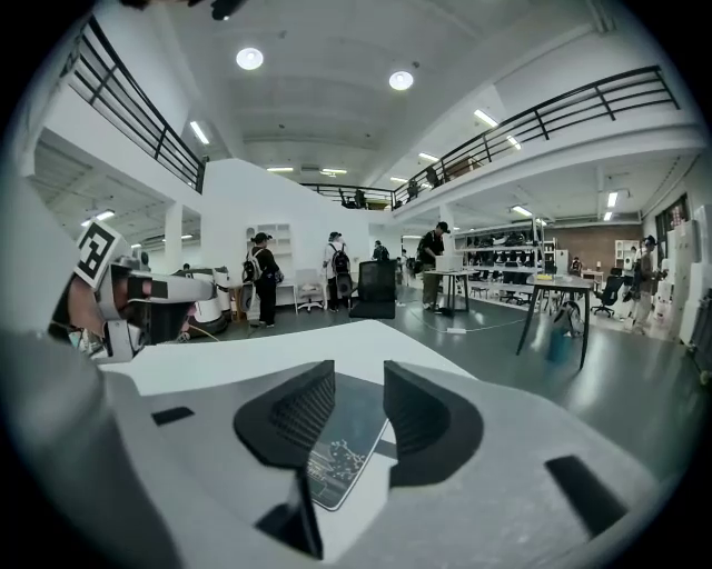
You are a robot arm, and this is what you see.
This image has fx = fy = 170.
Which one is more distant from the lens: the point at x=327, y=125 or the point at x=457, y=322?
the point at x=327, y=125

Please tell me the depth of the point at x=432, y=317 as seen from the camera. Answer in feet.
~8.6ft

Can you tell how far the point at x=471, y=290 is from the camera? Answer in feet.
~13.3ft

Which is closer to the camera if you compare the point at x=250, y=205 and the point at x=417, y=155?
the point at x=250, y=205

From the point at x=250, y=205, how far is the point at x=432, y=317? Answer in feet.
~13.9ft

